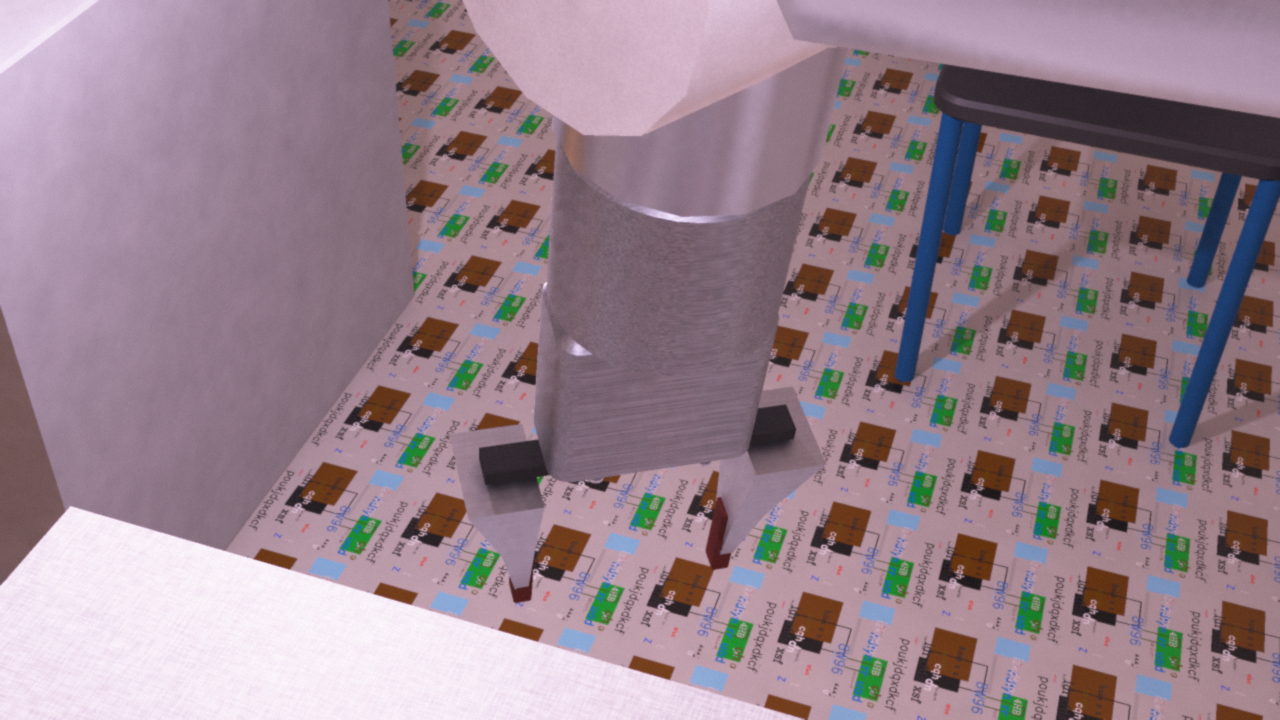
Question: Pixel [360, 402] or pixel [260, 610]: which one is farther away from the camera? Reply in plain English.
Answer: Pixel [360, 402], by depth.

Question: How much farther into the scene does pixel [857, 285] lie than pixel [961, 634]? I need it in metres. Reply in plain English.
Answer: Around 0.51 m, I think.

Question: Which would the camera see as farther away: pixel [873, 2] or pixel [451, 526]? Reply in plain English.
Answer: Pixel [451, 526] is further.

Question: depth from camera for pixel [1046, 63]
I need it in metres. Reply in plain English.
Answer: The camera is 0.25 m from pixel [1046, 63].

